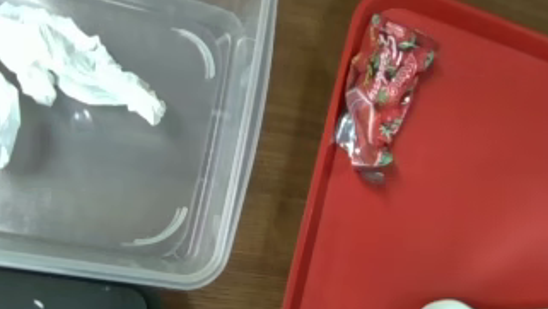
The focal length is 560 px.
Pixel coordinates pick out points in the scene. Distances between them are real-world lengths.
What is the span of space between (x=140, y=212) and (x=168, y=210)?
0.017 metres

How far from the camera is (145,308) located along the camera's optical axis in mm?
349

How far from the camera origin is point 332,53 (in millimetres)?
409

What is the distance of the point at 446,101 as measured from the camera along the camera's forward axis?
41.9cm

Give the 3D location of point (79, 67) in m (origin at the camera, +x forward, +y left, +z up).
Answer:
(0.338, 0.113, 0.051)

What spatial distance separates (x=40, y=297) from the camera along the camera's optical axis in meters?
0.340

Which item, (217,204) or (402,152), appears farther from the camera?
(402,152)

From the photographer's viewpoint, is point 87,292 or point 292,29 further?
point 292,29

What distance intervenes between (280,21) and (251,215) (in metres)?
0.142

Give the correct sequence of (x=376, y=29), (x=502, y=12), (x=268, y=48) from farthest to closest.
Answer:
(x=502, y=12)
(x=376, y=29)
(x=268, y=48)

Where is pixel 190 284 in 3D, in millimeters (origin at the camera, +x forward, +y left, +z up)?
(259, 38, -60)

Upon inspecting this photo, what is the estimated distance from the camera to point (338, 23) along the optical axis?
16.30 inches

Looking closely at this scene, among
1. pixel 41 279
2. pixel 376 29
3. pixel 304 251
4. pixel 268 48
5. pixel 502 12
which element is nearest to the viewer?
pixel 268 48

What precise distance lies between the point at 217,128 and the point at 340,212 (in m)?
0.102

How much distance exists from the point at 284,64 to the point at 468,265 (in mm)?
200

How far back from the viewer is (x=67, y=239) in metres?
0.347

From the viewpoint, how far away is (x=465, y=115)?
0.420 metres

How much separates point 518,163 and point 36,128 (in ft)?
1.132

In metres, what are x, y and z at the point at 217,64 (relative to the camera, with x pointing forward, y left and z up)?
(0.385, 0.037, 0.061)

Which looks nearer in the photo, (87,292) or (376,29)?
(87,292)

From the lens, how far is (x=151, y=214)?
35.9 cm

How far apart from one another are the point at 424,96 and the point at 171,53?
0.613 ft

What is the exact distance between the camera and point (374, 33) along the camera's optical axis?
15.83 inches
